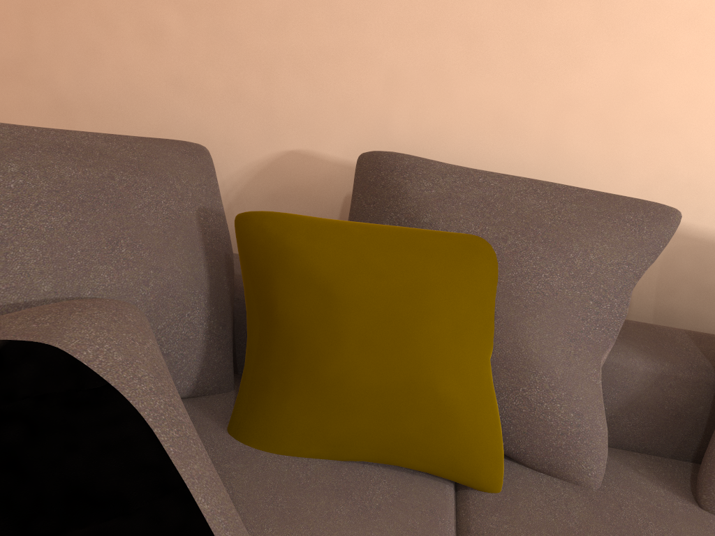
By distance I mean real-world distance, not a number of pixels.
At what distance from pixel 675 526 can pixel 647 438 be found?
0.96 ft

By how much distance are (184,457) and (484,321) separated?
0.64 meters

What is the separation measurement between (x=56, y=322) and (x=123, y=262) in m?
0.27

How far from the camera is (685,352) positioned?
1.44 meters

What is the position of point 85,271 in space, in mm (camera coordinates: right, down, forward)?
(-495, 6, 1127)

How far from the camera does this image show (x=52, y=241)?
1.11 meters

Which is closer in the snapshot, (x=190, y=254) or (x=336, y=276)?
(x=336, y=276)

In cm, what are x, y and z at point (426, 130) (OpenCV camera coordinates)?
(19, -38, 173)

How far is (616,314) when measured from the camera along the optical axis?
132cm

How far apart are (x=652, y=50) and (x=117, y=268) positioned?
1393 millimetres

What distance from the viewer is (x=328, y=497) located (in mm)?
1099

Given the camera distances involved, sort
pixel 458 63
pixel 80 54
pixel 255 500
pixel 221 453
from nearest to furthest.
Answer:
pixel 255 500
pixel 221 453
pixel 458 63
pixel 80 54

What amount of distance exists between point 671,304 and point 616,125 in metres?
0.55

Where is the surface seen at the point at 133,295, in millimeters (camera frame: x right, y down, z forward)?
(-427, 53, 1181)

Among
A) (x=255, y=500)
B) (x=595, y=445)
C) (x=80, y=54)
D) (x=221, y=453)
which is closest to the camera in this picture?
(x=255, y=500)

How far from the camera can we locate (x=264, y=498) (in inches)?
41.9

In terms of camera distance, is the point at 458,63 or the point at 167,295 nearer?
the point at 167,295

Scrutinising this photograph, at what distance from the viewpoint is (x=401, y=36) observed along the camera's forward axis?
166cm

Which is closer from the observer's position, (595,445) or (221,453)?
(221,453)

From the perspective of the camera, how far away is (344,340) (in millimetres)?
1164

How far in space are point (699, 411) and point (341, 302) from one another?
87cm

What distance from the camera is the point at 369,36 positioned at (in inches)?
65.7

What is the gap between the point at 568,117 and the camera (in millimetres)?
1665
